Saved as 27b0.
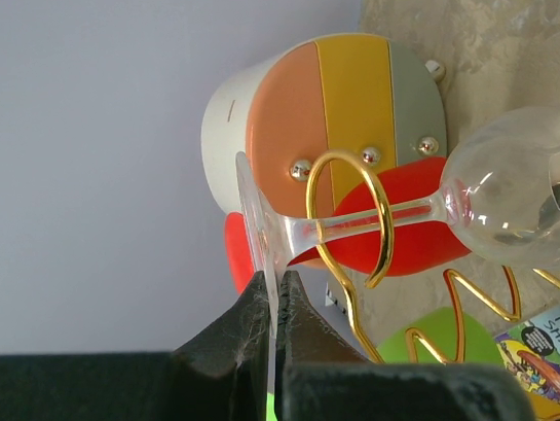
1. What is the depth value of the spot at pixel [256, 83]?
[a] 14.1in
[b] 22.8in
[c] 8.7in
a
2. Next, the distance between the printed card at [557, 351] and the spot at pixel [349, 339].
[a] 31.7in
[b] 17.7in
b
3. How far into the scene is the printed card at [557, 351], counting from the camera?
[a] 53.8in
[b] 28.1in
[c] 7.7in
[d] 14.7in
d
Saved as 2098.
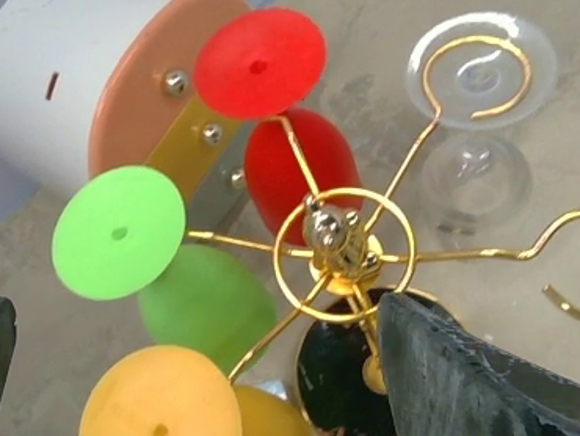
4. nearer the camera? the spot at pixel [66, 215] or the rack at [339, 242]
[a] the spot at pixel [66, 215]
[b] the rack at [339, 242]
b
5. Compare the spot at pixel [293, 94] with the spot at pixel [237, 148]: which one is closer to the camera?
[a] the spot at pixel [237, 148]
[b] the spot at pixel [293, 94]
b
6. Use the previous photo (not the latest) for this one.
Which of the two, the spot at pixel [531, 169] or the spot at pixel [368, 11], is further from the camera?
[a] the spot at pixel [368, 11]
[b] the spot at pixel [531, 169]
a
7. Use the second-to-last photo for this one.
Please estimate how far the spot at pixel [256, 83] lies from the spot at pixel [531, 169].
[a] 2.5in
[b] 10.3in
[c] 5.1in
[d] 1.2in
b
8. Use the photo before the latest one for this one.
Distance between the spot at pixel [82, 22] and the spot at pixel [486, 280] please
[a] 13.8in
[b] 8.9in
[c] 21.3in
c
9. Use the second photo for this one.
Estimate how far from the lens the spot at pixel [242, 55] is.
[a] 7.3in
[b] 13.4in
b
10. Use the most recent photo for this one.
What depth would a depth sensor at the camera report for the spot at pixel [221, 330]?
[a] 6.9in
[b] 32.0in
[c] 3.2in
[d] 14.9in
d
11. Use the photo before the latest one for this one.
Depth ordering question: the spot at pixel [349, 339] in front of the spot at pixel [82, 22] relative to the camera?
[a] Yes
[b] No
b
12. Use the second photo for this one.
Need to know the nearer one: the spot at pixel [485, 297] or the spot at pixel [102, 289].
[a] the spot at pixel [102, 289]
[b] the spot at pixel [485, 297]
a
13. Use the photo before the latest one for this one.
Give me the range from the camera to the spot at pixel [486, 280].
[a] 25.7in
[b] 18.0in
b
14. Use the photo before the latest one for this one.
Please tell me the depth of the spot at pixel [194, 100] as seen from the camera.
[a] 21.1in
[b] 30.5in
a
